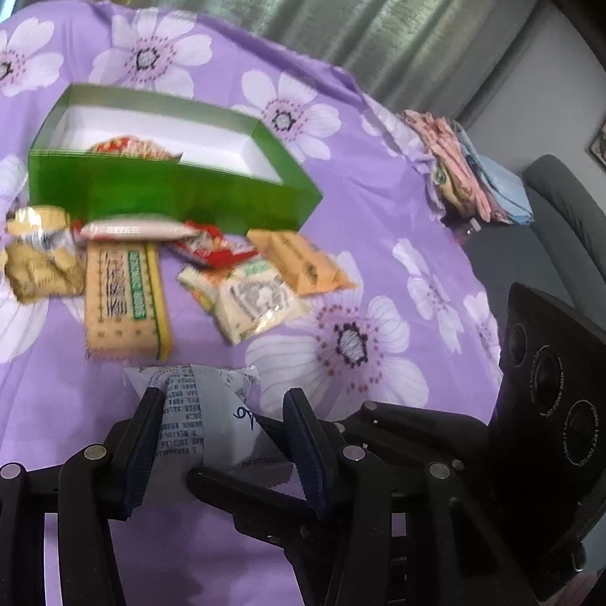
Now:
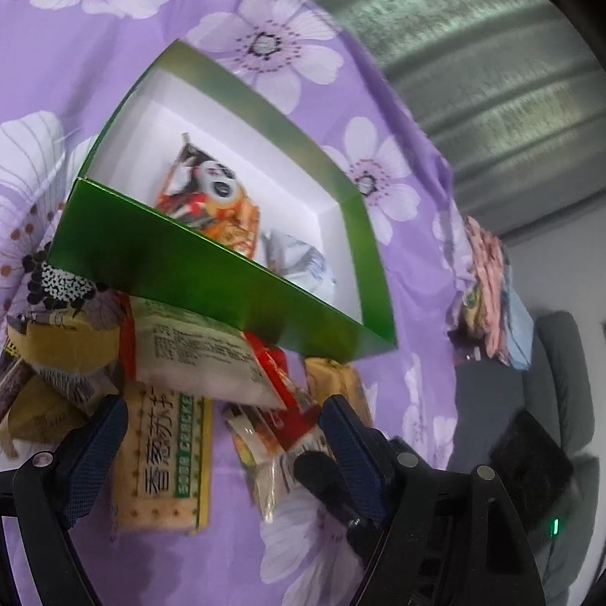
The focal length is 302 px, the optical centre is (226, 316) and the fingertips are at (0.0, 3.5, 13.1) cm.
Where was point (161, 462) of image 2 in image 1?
[118, 296]
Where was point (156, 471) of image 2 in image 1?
[115, 302]
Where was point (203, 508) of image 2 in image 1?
[162, 327]
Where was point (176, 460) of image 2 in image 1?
[131, 295]
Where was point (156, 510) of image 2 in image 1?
[119, 330]
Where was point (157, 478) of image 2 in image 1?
[117, 306]
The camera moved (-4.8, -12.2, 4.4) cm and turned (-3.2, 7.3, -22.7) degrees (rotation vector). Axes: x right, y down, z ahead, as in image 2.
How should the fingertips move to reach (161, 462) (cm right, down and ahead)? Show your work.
Same point in image 1: (118, 296)
Lens distortion: too large to triangulate
Depth by eye ≈ 13.0 cm
Right of the camera ≈ -3.1 cm
Down from the camera ≈ 7.0 cm
From the fingertips = (right, down, depth) - fingertips = (-3.1, 7.0, 13.0) - (0.0, 3.5, 13.1) = (-3.1, 3.5, -0.1) cm
Between the fingers? no
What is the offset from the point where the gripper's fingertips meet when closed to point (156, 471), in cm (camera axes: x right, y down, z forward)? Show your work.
Same point in image 1: (115, 302)
Lens distortion: too large to triangulate
Depth by eye ≈ 12.6 cm
Right of the camera ≈ -3.3 cm
Down from the camera ≈ 7.3 cm
From the fingertips = (right, down, depth) - fingertips = (-3.3, 7.3, 12.6) - (0.0, 3.5, 13.1) = (-3.3, 3.8, -0.5) cm
Between the fingers? no
